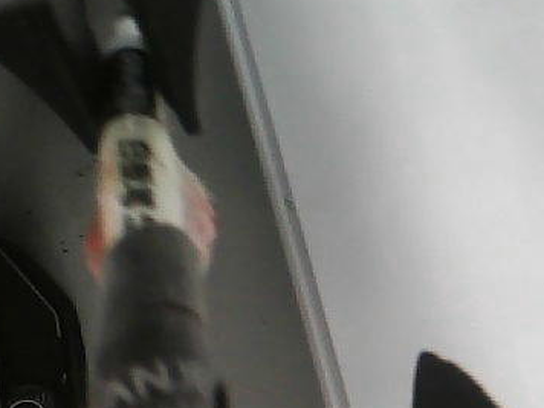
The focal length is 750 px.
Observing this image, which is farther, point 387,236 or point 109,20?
point 387,236

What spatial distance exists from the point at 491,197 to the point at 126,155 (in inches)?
9.35

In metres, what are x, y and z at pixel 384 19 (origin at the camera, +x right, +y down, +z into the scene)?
(0.057, -0.095, 0.401)

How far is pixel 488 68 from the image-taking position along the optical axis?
14.06 inches

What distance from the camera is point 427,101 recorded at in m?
0.383

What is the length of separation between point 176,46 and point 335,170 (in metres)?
0.269

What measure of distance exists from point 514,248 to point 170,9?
0.237m

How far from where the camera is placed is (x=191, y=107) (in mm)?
188

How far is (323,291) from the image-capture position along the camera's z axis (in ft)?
1.446

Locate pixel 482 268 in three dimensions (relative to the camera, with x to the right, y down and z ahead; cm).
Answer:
(9.7, 3.0, 36.1)

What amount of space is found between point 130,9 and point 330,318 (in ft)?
1.003

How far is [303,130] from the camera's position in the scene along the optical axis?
0.451 meters

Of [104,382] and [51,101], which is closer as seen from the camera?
[104,382]

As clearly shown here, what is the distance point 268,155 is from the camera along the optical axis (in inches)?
18.55

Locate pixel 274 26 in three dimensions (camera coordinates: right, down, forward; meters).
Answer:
(0.001, -0.107, 0.467)

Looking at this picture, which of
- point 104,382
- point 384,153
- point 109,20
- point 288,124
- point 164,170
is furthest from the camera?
point 288,124

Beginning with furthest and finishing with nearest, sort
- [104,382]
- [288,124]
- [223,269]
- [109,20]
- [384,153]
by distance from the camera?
1. [223,269]
2. [288,124]
3. [384,153]
4. [109,20]
5. [104,382]

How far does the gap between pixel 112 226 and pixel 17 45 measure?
0.155 feet

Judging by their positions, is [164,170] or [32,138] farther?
[32,138]

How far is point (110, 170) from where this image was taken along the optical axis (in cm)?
15.7

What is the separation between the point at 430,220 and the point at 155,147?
24.4 centimetres

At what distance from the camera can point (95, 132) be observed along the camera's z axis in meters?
0.184

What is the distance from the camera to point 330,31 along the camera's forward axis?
431 millimetres
